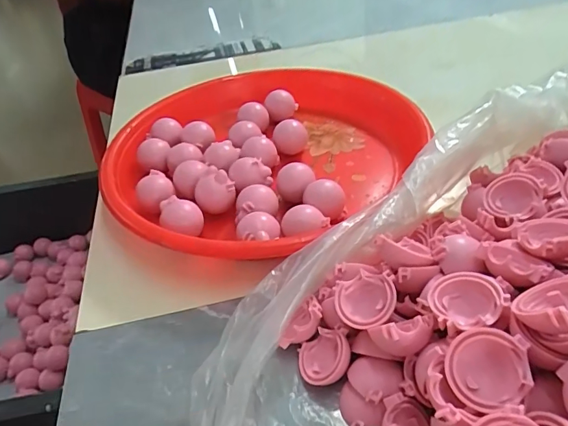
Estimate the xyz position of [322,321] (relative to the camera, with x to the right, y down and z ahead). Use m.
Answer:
(0.020, 0.057, 0.235)

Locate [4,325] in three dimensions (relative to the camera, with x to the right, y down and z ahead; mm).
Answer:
(-394, 158, 631)

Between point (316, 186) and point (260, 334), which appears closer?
point (260, 334)

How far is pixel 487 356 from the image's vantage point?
0.177m

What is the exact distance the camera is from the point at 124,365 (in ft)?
0.813

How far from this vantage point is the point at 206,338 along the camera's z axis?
10.03 inches

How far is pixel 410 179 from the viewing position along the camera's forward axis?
0.261 m

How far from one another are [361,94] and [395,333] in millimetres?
274

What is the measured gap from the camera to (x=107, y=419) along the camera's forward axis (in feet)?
0.734

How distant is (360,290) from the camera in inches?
8.98

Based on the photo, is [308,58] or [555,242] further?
[308,58]

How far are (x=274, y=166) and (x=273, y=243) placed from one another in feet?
0.386

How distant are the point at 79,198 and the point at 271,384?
0.545 m

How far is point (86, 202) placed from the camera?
0.677 meters

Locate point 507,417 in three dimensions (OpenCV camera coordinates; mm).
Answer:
(76, 70, 153)

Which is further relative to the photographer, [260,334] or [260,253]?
[260,253]

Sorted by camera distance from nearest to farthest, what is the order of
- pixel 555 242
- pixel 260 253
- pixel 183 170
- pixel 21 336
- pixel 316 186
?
pixel 555 242 → pixel 260 253 → pixel 316 186 → pixel 183 170 → pixel 21 336

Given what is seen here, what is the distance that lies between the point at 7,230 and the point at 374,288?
67.4 cm

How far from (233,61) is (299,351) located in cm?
44.6

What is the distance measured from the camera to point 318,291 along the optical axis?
0.243 meters

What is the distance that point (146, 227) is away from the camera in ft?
0.932

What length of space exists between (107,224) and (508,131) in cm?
27.9

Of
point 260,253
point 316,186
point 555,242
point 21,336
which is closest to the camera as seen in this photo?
point 555,242
